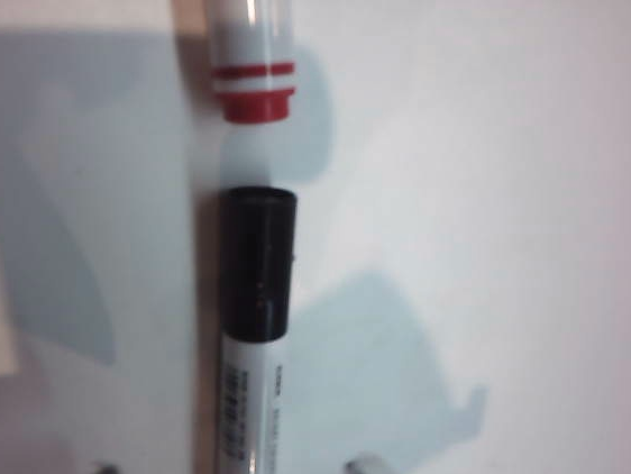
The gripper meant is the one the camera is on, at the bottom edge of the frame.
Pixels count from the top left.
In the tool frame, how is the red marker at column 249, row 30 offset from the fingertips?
Right by 0.002m, up by 0.070m, forward by 0.041m

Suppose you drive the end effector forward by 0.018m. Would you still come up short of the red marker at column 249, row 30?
Yes

